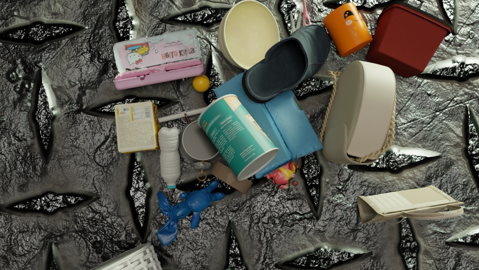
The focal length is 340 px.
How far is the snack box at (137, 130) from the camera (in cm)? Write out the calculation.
Edges: (137, 102), (137, 152)
Actual size across the line of sight ≈ 11.0 cm
Apparent size = 152 - 102 = 50 px
Distance from the camera = focal length · actual size / apparent size = 340 · 11.0 / 50 = 74.8 cm
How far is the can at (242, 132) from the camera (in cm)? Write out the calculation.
Edges: (210, 103), (261, 169)
Actual size across the line of sight ≈ 16.8 cm
Apparent size = √((261 - 210)² + (169 - 103)²) = 83 px
Distance from the camera = focal length · actual size / apparent size = 340 · 16.8 / 83 = 68.8 cm
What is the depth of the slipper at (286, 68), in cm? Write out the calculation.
Edges: (245, 91), (329, 36)
Actual size across the line of sight ≈ 22.0 cm
Apparent size = √((329 - 245)² + (91 - 36)²) = 100 px
Distance from the camera = focal length · actual size / apparent size = 340 · 22.0 / 100 = 74.8 cm
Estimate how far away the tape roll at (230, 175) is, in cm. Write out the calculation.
Edges: (212, 166), (249, 189)
Actual size across the line of sight ≈ 9.5 cm
Apparent size = √((249 - 212)² + (189 - 166)²) = 44 px
Distance from the camera = focal length · actual size / apparent size = 340 · 9.5 / 44 = 73.4 cm
